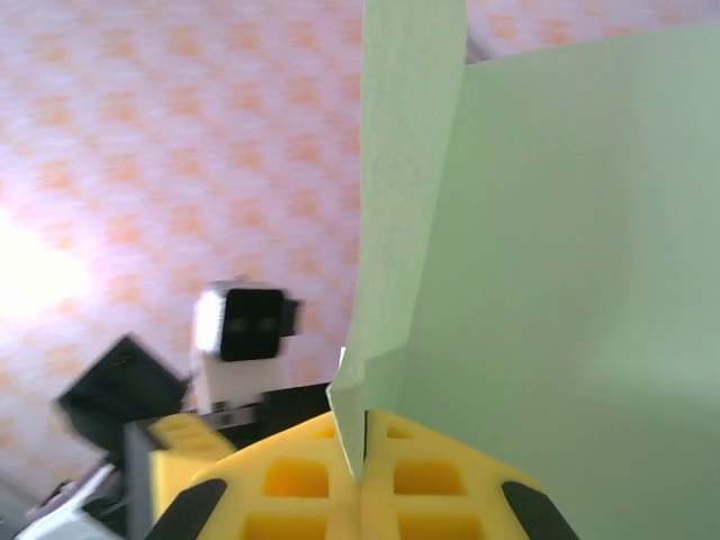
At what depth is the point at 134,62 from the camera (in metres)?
0.68

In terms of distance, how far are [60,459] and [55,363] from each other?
14.9 centimetres

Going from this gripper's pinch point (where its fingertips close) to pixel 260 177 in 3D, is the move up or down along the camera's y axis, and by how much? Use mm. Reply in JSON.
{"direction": "up", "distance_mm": 182}

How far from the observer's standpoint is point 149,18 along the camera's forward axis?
679mm

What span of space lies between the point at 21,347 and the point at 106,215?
0.768ft

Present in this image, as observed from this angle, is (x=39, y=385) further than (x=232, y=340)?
Yes

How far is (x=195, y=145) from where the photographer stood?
69.8 cm

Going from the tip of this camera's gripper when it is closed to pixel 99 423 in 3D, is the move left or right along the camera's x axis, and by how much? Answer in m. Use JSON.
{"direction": "left", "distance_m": 0.160}

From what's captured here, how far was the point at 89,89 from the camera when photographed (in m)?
0.67

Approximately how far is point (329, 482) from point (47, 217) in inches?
30.15

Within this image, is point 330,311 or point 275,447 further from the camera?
point 330,311

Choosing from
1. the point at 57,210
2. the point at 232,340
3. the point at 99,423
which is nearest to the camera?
the point at 232,340

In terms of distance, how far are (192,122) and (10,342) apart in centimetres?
43.3

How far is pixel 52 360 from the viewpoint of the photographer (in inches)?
26.21

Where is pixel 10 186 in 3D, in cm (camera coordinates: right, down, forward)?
(-52.7, -11.9, 64.9)

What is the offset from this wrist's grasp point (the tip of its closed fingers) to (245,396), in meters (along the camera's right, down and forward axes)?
(-0.068, 0.039, 0.156)

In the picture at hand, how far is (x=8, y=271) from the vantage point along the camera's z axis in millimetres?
652

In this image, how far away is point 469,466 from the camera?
67 mm

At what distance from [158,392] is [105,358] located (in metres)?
0.04

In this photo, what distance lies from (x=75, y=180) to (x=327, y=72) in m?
0.43

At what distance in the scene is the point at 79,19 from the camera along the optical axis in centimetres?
66.1

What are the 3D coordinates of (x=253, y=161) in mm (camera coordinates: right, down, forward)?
(-181, -172, 719)

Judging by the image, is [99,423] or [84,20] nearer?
[99,423]

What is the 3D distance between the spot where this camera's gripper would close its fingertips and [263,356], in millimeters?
170

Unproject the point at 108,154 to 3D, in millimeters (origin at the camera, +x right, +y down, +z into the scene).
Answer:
(-395, -172, 672)

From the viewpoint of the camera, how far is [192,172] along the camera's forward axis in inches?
27.49

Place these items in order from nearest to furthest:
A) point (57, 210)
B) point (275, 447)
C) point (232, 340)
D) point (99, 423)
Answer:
point (275, 447) < point (232, 340) < point (99, 423) < point (57, 210)
